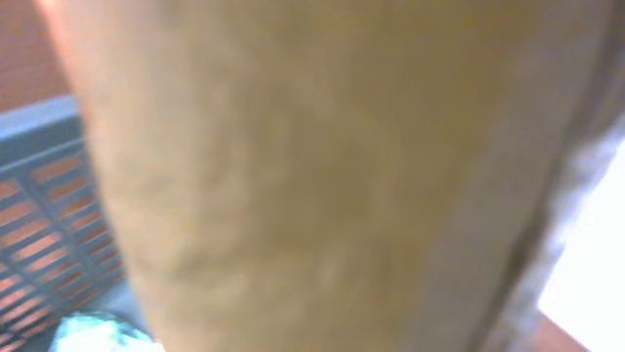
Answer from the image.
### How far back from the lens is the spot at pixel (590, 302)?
The camera is 48.5 cm from the spot at pixel (590, 302).

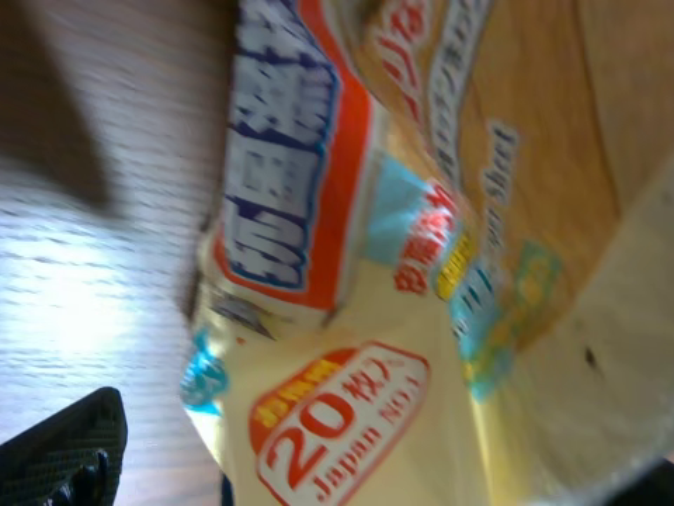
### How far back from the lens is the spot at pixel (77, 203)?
The camera is 10.5 cm from the spot at pixel (77, 203).

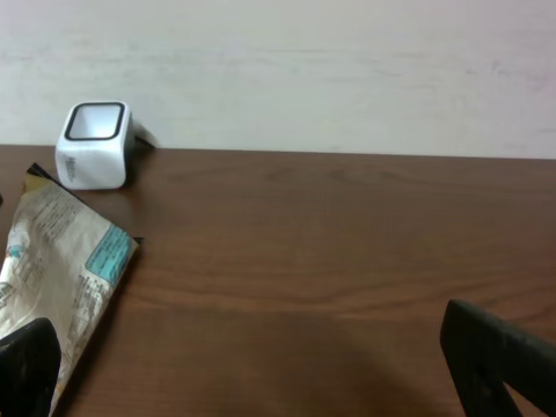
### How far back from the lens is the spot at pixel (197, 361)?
The camera is 27.4 cm from the spot at pixel (197, 361).

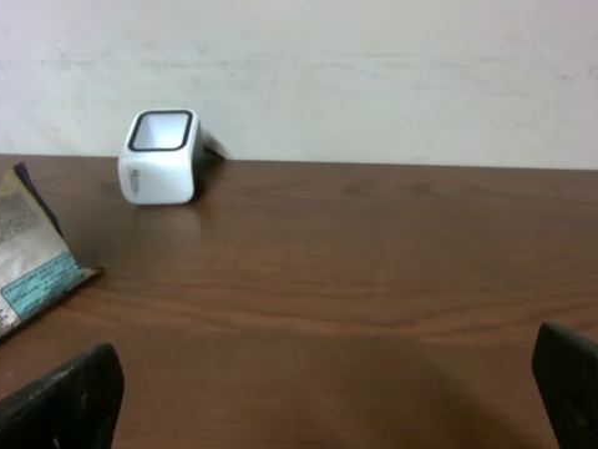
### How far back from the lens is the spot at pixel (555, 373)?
The camera is 8.0 cm from the spot at pixel (555, 373).

